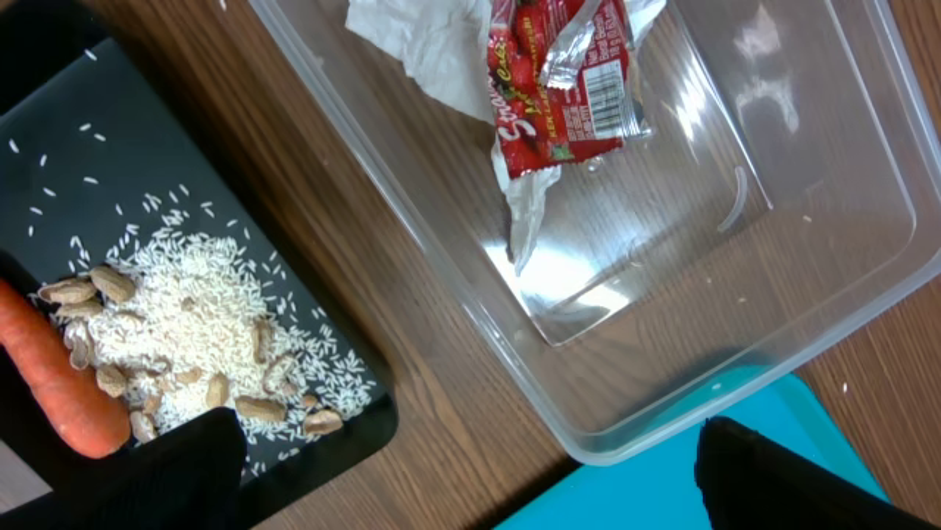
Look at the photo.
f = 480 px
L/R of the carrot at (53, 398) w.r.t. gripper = Left.
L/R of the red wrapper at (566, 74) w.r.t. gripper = Right.
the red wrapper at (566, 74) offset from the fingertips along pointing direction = 158 mm.
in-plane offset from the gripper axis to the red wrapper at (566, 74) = Right: 42 mm, up: 56 mm.
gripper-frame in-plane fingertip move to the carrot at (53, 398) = Left: 232 mm, down: 108 mm.
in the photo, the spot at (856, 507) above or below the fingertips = Below.
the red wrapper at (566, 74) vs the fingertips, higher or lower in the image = Higher.
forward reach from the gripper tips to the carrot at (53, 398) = 131 mm.
